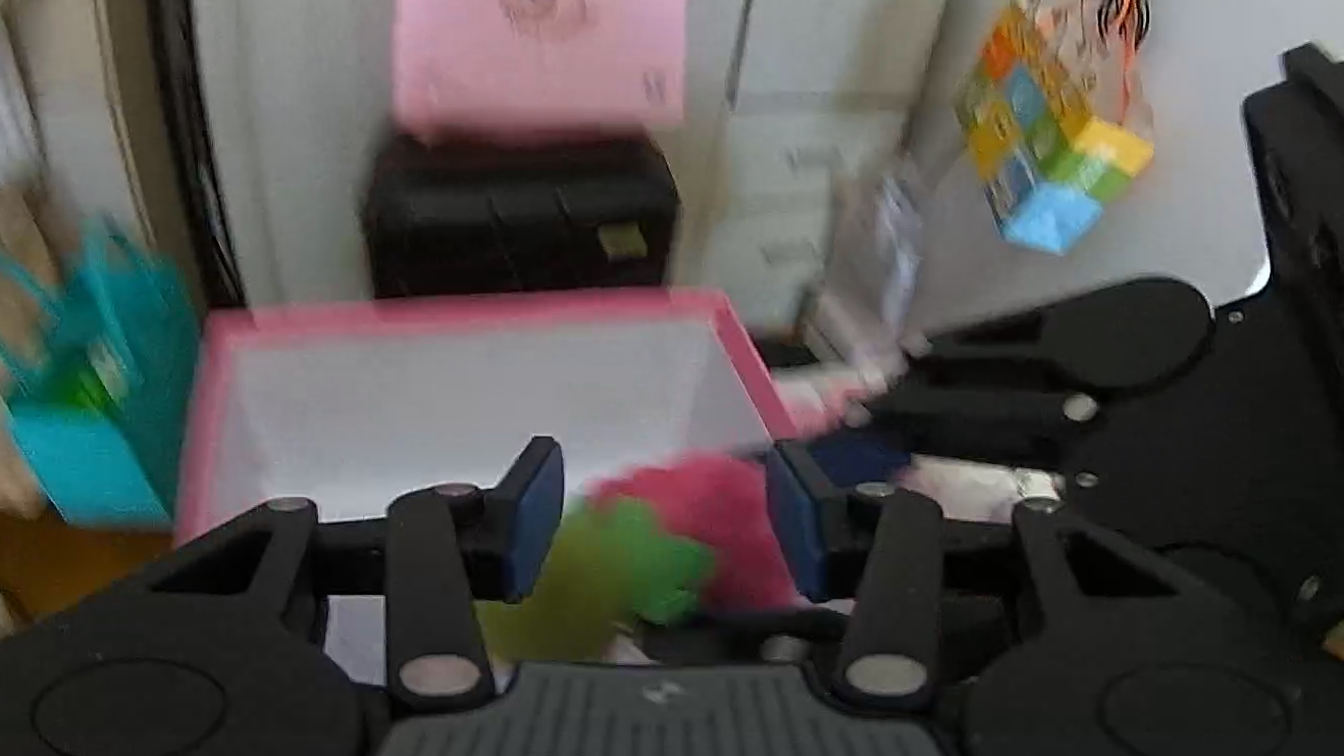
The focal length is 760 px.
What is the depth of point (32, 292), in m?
0.725
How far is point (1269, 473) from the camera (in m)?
0.103
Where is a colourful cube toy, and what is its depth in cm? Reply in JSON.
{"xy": [1048, 139], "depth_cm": 77.7}
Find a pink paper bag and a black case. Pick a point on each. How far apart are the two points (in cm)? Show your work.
Pink paper bag: pixel (538, 16), depth ≈ 76.6 cm
Black case: pixel (523, 215), depth ≈ 78.9 cm
Difference in the image plane ≈ 21.0 cm
Depth difference = 78.9 - 76.6 = 2.3 cm
Straight-line distance = √(difference in the image plane² + depth difference²) = √(21.0² + 2.3²) = 21.1 cm
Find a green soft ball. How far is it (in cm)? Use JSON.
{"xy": [549, 613], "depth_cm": 16.6}
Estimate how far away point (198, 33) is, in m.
0.739
